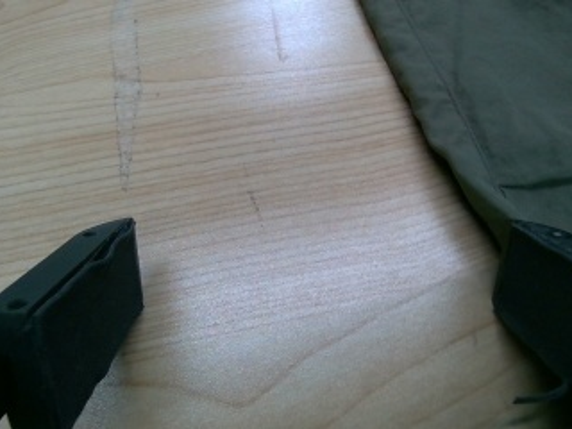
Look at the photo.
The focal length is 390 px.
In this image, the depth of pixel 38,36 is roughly 14 centimeters.
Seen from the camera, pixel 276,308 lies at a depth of 10 centimeters.
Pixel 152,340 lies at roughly 9 centimeters from the camera.
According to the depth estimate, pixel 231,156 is 12 centimeters from the camera.
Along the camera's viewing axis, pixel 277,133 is 12 centimeters out.
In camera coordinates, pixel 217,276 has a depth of 10 centimeters.
